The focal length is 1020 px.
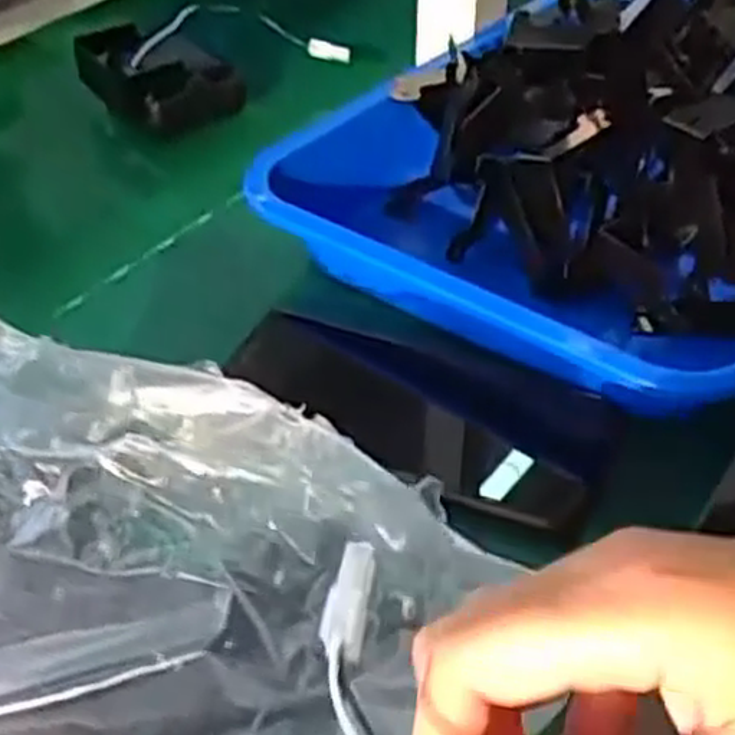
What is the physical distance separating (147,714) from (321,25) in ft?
2.305

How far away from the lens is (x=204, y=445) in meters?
0.408

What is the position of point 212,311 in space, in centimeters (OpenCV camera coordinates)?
(-9.1, -3.2, 61.1)

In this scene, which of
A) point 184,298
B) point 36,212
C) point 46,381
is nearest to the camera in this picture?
point 46,381

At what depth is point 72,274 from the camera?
37.94 inches

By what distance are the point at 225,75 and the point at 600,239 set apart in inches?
10.79

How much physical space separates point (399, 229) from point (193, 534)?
0.306 meters

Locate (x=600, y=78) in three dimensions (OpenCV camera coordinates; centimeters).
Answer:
(12.8, -15.8, 56.6)

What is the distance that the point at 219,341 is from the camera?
2.042 feet

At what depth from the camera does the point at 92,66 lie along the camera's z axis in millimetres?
618

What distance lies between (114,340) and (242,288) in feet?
0.266

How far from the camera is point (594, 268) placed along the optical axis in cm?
47.2

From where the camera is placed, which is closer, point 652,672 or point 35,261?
point 652,672

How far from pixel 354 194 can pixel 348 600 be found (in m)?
0.350

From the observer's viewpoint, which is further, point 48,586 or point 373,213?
point 373,213

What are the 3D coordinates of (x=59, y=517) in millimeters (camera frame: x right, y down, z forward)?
(-80, 39, 268)

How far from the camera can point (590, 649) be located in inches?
8.30

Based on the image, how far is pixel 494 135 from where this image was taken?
0.537 m

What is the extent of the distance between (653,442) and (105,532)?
24.3 centimetres

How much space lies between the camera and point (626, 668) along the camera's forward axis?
0.688 feet

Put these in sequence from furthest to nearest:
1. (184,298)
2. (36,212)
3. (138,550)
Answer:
1. (36,212)
2. (184,298)
3. (138,550)

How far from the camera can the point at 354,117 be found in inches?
21.25

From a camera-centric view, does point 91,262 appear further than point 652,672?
Yes
